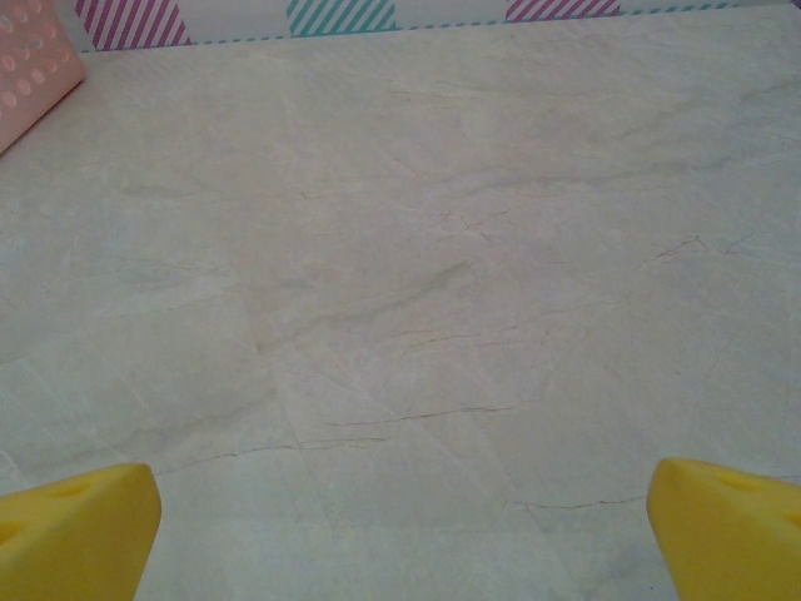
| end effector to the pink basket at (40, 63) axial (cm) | 28.5 |
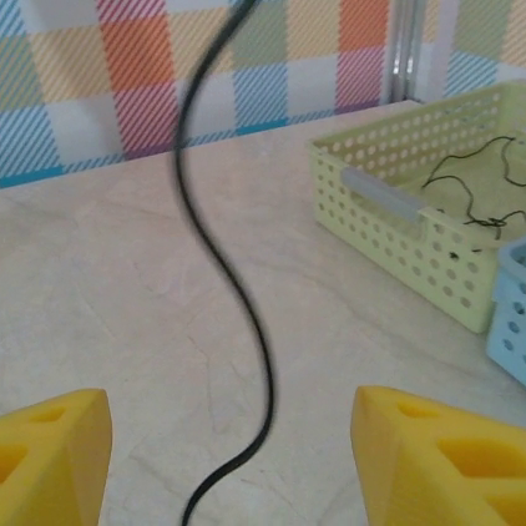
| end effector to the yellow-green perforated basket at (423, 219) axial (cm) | 23.6 |
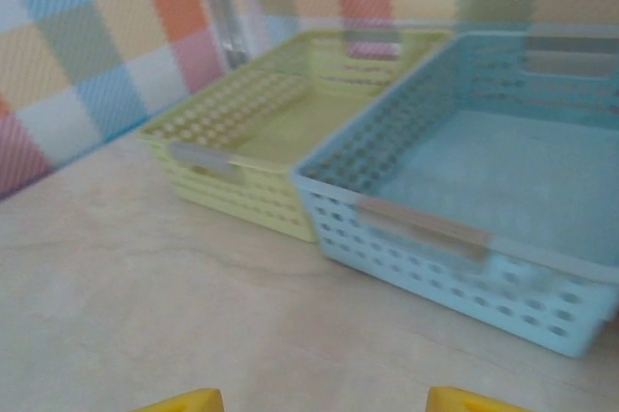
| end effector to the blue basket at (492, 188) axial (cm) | 28.1 |
